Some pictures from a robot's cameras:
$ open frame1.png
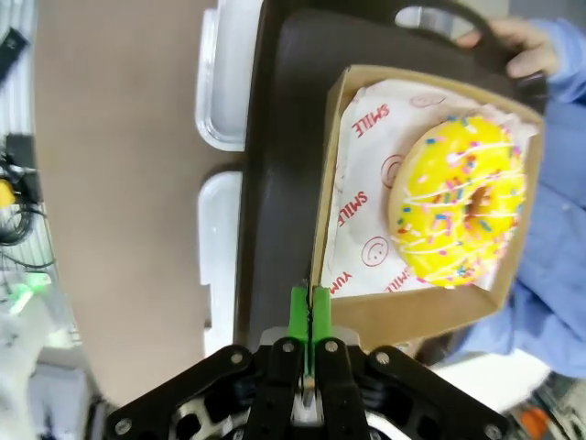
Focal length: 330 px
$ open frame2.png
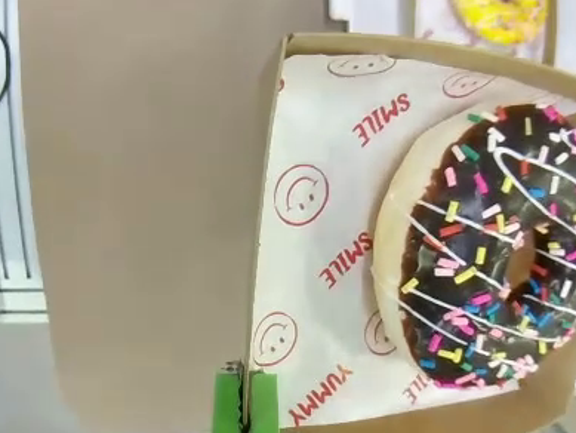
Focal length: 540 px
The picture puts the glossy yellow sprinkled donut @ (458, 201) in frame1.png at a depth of 0.138 m.
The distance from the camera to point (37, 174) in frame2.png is 0.427 m.
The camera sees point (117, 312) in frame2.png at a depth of 0.470 m.
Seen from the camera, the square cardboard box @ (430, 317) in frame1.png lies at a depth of 0.181 m.
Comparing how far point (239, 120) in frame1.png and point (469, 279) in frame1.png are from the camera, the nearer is point (469, 279) in frame1.png.
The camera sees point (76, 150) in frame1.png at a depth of 0.390 m.
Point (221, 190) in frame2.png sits 0.456 m from the camera.
